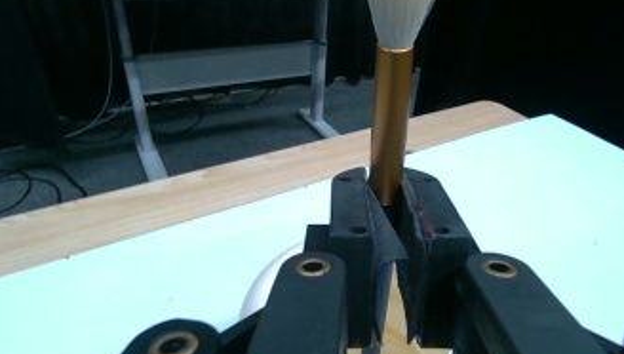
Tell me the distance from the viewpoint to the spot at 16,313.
It's about 27.6 centimetres away.
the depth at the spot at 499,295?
About 6.3 centimetres.
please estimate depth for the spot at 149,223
That's 37.8 centimetres.
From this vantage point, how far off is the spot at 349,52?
Estimated at 226.5 centimetres.
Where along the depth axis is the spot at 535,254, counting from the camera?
Roughly 33.4 centimetres.
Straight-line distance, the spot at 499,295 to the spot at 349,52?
About 231.7 centimetres, straight-line.
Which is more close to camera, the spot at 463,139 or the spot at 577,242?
It's the spot at 577,242.
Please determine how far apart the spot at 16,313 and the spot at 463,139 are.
Roughly 44.8 centimetres.
